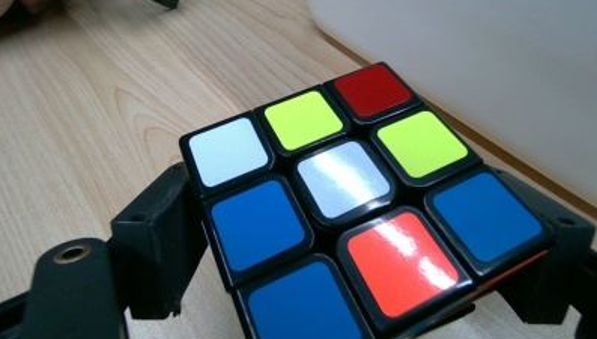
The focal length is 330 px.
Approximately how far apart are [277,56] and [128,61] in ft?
0.349

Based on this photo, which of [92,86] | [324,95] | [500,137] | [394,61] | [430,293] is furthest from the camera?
[92,86]

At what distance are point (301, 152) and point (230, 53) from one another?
17.5 centimetres

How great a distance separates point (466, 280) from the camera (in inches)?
2.43

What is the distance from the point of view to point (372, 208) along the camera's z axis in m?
0.071

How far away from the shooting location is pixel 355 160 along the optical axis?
0.255ft

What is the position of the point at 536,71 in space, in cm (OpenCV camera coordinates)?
(9.4, -3.9, 12.6)

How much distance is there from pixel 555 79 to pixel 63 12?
34.4 cm

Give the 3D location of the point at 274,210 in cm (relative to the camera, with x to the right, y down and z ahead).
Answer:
(-0.5, 0.9, 7.2)

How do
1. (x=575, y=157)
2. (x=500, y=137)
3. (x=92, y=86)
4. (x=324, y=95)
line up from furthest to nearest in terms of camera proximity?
(x=92, y=86), (x=500, y=137), (x=575, y=157), (x=324, y=95)

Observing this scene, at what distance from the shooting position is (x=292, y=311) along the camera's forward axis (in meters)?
0.061

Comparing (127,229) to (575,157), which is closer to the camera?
(127,229)

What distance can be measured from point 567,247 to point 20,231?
0.215 meters

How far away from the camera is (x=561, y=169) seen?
5.51 inches

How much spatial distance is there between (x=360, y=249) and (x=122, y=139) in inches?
6.82

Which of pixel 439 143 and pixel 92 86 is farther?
pixel 92 86

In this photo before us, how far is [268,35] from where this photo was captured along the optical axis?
23.8cm

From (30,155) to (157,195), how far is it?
164mm

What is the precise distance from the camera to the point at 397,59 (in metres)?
0.180

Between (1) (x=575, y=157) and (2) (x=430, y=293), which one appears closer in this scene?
(2) (x=430, y=293)

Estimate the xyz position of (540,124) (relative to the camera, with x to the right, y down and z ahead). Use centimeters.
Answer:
(10.4, -1.9, 13.7)

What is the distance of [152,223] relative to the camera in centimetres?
6.6

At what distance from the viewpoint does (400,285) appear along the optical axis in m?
0.062
